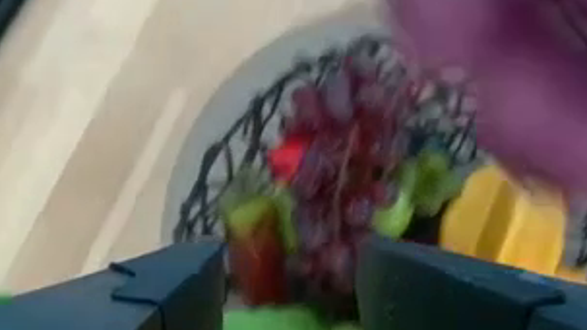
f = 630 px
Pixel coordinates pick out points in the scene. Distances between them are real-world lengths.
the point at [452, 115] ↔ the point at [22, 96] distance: 320 mm
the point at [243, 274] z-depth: 367 mm
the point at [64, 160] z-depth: 454 mm
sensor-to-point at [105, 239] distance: 437 mm
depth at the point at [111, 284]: 72 mm
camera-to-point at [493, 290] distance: 72 mm
